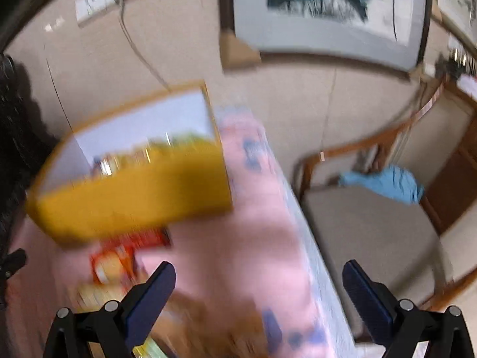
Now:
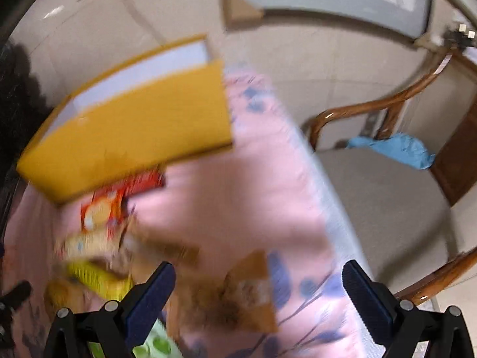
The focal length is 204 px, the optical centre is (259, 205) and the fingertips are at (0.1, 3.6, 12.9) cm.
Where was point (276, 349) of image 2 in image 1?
out of view
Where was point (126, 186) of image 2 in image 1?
[134, 243]
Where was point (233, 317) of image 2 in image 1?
out of view
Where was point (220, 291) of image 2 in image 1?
[224, 342]
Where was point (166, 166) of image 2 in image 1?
[170, 225]
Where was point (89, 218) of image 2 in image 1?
[101, 271]
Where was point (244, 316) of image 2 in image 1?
out of view
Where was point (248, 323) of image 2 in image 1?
out of view
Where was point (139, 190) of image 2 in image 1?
[146, 247]
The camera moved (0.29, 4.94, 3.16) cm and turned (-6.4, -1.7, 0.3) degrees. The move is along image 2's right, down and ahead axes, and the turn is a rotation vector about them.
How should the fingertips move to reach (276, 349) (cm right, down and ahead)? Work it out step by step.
In image 1: out of view, so can't triangulate
Depth by eye ≈ 13.7 cm
Right of the camera ≈ 1.4 cm
Down from the camera ≈ 11.9 cm
Offset = (right, down, depth) - fingertips = (1.4, 11.9, 13.7) - (0.1, 3.6, 12.9) = (1.3, 8.3, 0.8) cm
Is that point where the fingertips would close? no
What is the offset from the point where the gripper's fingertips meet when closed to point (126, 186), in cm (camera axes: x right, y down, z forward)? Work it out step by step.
In image 1: (134, 243)
Lens distortion: too large to triangulate
Depth by eye ≈ 21.3 cm
Right of the camera ≈ -16.6 cm
Down from the camera ≈ -2.3 cm
Offset = (right, down, depth) - fingertips = (-16.6, -2.3, 21.3) - (0.1, 3.6, 12.9) = (-16.7, -5.9, 8.4) cm
Is that point where the fingertips would close? no
